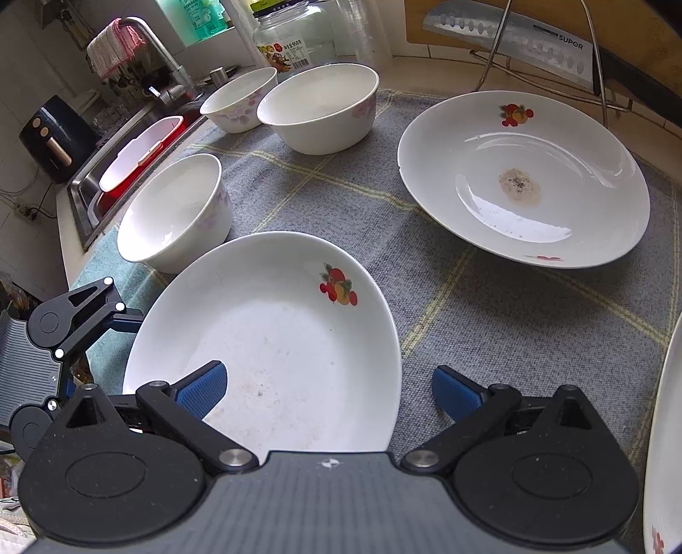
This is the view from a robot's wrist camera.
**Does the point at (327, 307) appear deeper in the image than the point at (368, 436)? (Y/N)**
Y.

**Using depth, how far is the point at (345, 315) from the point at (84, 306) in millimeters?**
191

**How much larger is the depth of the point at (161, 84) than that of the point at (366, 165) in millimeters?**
472

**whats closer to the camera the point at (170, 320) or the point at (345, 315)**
point at (345, 315)

